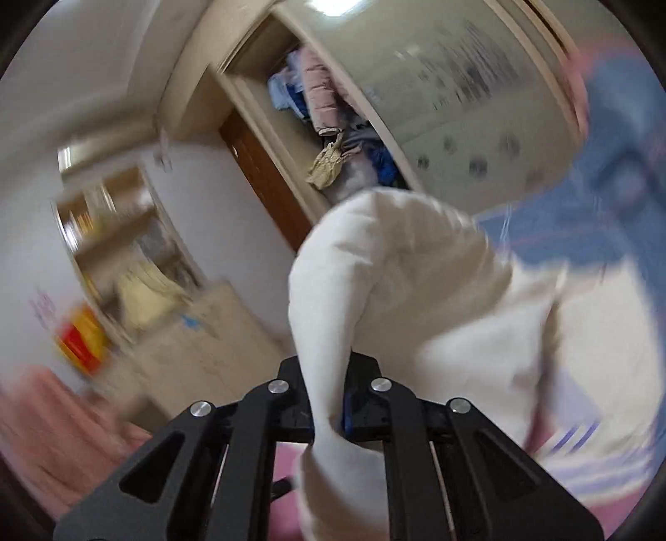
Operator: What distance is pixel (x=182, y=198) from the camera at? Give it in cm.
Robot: approx. 173.7 centimeters
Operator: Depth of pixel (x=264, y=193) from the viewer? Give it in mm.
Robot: approx. 2203 millimeters
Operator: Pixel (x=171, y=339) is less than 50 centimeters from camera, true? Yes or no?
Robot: no
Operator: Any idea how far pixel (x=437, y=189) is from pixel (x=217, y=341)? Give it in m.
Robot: approx. 1.400 meters
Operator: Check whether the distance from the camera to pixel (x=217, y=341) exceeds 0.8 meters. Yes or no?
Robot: yes
